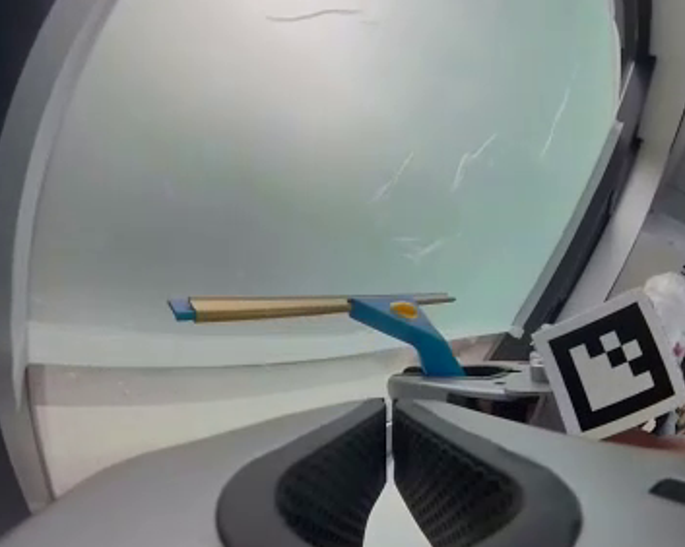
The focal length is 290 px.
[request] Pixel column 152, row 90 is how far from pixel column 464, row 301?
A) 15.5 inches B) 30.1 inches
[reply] B)
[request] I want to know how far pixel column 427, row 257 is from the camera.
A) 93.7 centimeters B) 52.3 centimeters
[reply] B)
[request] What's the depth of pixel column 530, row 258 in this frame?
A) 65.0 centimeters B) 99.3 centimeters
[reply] B)
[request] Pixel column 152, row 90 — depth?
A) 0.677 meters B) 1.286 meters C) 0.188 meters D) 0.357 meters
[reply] C)
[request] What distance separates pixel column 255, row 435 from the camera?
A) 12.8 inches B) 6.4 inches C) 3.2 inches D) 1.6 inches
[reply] C)
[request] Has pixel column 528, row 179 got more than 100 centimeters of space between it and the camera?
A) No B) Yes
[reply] A)
